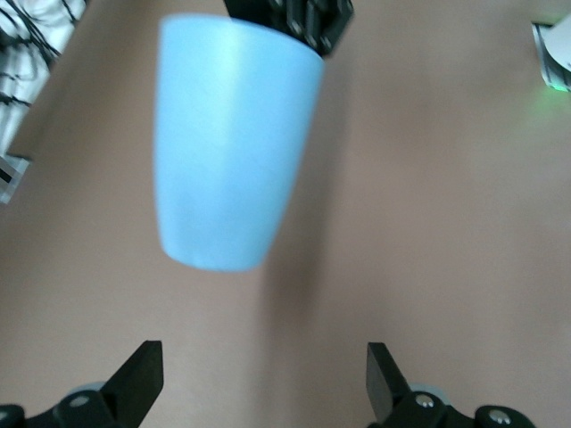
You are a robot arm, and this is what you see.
Question: I need to know if pixel (90, 92) is closer than 30 cm to the camera.
1: No
2: Yes
Answer: 1

Question: I need to know if pixel (138, 30) is closer than 80 cm to the camera.
1: Yes
2: No
Answer: 1

Question: I need to know if pixel (515, 250) is closer than 100 cm to the camera.
1: Yes
2: No
Answer: 1

Question: I need to know if pixel (199, 175) is closer than 40 cm to the camera.
1: No
2: Yes
Answer: 2

Question: I need to know if pixel (305, 376) is closer than 20 cm to the camera.
1: Yes
2: No
Answer: 2

Question: I need to know if pixel (551, 20) is closer than 61 cm to the camera.
1: No
2: Yes
Answer: 1

Question: depth of pixel (27, 276)
1: 21.6 cm
2: 44.8 cm
Answer: 2

